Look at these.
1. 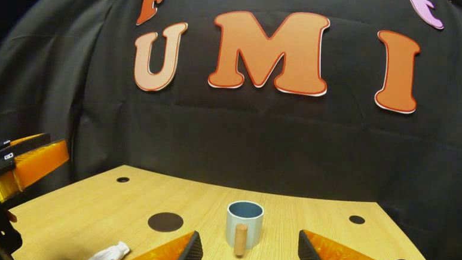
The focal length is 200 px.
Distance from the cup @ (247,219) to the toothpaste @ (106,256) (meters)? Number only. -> 0.296
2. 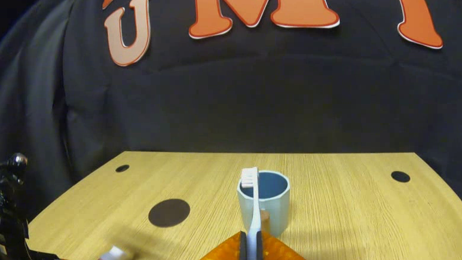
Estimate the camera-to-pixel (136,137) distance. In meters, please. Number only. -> 0.740
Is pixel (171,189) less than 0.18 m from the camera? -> No.
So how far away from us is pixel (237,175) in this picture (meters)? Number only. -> 0.455
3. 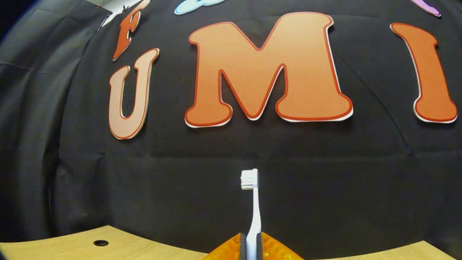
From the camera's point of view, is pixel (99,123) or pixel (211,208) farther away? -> pixel (99,123)
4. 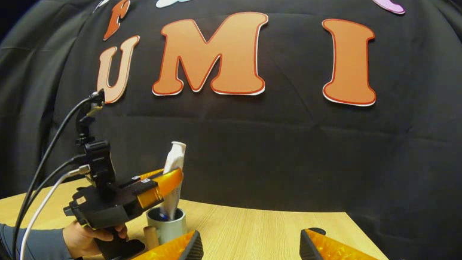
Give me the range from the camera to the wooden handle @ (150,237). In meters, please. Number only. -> 0.260
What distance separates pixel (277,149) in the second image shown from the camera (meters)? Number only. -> 0.548
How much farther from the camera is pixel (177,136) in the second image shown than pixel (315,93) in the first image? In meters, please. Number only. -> 0.134
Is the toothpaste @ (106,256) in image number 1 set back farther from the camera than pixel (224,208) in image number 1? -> No.
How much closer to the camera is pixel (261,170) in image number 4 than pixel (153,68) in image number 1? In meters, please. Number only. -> 0.172
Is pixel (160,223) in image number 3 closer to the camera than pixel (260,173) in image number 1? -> Yes.
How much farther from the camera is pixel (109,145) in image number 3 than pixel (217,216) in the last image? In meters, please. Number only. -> 0.126
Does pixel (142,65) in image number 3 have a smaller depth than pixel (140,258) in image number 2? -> No.
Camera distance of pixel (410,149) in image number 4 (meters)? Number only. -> 0.393
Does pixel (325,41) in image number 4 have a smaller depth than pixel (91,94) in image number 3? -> Yes.
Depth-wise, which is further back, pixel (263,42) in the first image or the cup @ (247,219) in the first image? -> pixel (263,42) in the first image
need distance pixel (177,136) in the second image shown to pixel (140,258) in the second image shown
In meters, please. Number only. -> 0.479
